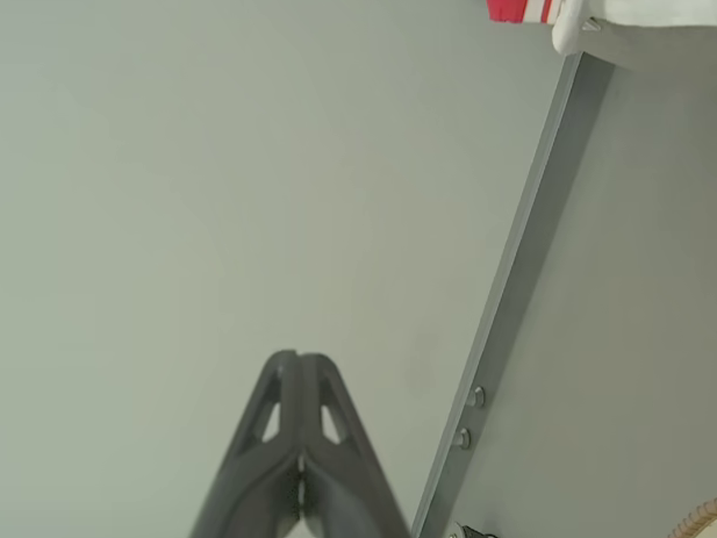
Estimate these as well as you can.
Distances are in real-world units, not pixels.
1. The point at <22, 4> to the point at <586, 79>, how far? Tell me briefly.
Somewhere around 646 millimetres.
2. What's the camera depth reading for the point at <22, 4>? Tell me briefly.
About 567 millimetres from the camera.
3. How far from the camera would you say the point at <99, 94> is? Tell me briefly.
Close to 615 millimetres.
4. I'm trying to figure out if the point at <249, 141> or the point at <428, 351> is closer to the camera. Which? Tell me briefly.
The point at <249, 141>.
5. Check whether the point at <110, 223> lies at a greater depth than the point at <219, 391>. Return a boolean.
false
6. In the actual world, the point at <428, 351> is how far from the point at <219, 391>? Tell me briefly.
roughly 304 millimetres
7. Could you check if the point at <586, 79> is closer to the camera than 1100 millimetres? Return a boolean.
true
